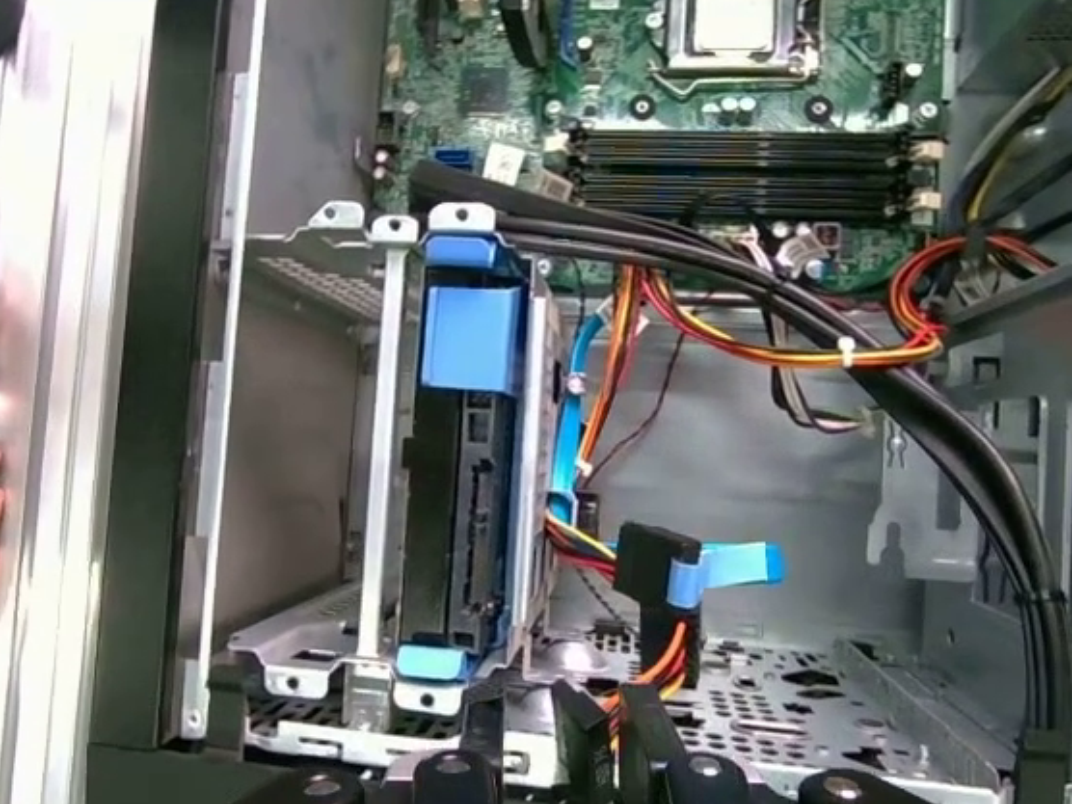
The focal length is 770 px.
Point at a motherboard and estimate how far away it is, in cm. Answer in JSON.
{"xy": [722, 85], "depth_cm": 33.4}
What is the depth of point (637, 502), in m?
0.347
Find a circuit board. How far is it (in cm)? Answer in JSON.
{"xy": [461, 93], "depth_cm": 35.1}
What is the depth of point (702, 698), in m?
0.252
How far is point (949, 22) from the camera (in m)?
0.328
